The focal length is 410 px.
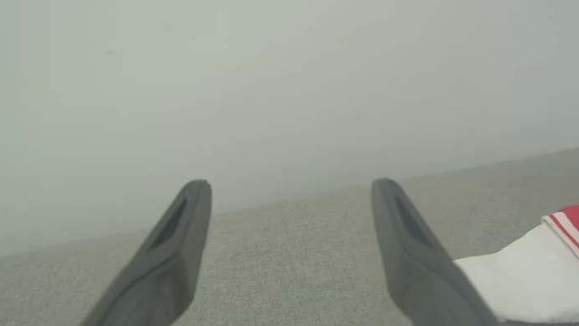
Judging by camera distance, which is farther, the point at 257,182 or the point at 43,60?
the point at 257,182

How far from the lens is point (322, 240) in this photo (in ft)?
1.221

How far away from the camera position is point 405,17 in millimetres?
578

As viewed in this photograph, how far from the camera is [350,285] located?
0.310 m

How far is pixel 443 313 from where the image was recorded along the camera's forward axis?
66 mm

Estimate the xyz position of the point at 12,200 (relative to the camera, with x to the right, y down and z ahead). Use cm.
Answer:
(-38.4, 5.1, 56.9)

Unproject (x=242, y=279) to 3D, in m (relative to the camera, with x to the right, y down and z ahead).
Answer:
(-0.038, 0.094, 0.330)

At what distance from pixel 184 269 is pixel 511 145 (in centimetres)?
74.9

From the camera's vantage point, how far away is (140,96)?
1.799 ft

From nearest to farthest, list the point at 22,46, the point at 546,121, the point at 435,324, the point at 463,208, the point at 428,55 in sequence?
the point at 435,324 < the point at 463,208 < the point at 22,46 < the point at 428,55 < the point at 546,121

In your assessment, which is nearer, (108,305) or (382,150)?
(108,305)

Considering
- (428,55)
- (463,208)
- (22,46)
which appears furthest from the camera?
(428,55)

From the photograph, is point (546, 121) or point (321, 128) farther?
point (546, 121)

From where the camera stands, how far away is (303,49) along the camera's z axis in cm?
56.7

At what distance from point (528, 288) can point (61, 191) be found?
57.5 cm

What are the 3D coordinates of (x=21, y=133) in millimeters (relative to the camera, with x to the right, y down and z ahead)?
(-351, -39, 538)

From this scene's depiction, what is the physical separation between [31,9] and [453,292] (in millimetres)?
574

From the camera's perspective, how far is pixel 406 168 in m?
0.674

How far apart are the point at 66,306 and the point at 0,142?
1.067ft

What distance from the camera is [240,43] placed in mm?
548

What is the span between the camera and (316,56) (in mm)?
575

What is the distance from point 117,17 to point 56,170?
22.5cm

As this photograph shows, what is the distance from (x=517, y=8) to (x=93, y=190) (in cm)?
69.0
